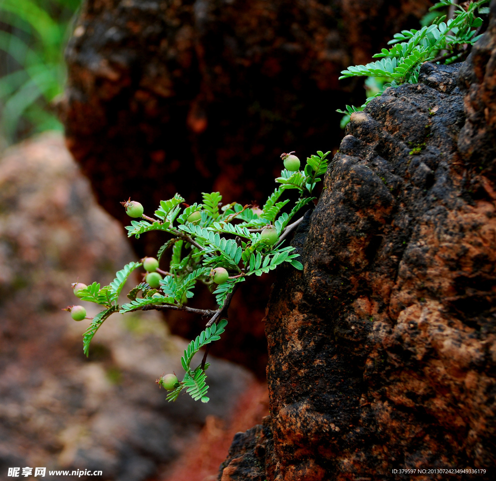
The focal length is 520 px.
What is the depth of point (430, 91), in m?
0.203
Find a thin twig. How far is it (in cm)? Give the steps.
Location: (215, 317)
Edge pixels: (201, 368), (235, 284)
Span in the image = sqrt((235 - 201)^2 + (368 - 284)^2) = 91 px
True span: about 3.7 cm
Depth = focal length * true span / span in the image = 520 * 3.7 / 91 = 21.1 cm
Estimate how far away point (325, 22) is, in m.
0.331
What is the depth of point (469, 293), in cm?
17.2
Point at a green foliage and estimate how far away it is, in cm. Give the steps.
Location: (208, 254)
Edge pixels: (87, 353), (327, 154)
Span in the image = sqrt((327 - 87)^2 + (353 - 154)^2) = 312 px
True span: about 12.7 cm
Depth = focal length * true span / span in the image = 520 * 12.7 / 312 = 21.2 cm
